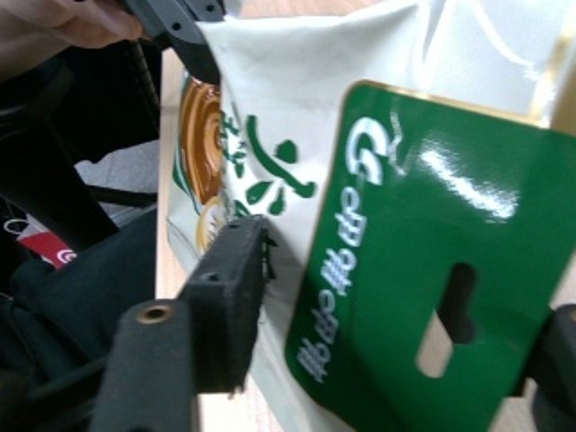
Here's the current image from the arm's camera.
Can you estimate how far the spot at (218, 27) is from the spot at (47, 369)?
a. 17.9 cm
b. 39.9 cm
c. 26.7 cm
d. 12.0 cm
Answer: c
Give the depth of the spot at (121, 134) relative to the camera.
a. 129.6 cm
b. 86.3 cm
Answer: a
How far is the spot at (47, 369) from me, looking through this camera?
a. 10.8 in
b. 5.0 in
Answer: a
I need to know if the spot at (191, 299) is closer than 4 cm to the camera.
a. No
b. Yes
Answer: a
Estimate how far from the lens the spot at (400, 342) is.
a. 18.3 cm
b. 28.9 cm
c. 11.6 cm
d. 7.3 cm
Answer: d
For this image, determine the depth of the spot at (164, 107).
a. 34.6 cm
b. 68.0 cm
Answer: a
